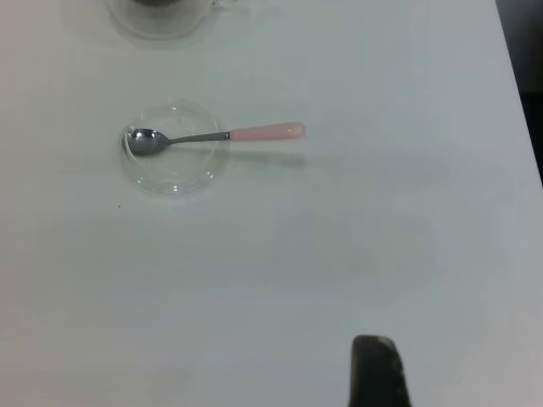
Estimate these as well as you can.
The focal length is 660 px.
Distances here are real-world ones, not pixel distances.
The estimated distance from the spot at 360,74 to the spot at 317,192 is 12.5 cm.
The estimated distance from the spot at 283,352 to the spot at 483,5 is 38.0 cm.
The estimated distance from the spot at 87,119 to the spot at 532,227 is 36.3 cm.
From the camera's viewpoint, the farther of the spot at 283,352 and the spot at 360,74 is the spot at 360,74.
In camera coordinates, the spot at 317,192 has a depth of 51.9 cm.
